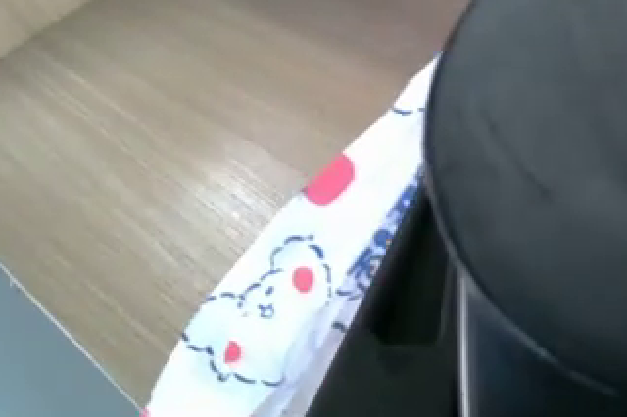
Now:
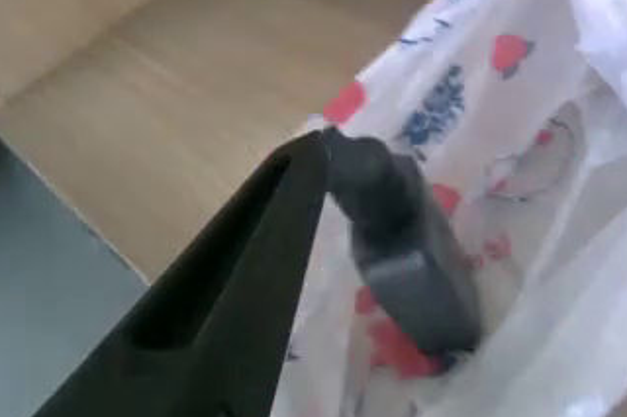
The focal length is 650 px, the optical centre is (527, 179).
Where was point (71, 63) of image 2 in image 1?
out of view
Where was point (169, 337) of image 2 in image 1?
on the gripper
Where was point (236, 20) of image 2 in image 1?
[181, 38]
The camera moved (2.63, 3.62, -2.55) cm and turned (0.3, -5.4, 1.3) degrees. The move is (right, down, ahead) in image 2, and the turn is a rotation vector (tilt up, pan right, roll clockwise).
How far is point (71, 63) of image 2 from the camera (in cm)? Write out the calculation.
In image 1: out of view, so can't triangulate
Estimated depth ≈ 61.8 cm
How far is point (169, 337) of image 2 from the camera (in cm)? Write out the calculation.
In image 1: it moves with the camera, so can't triangulate
Estimated depth ≈ 7.7 cm
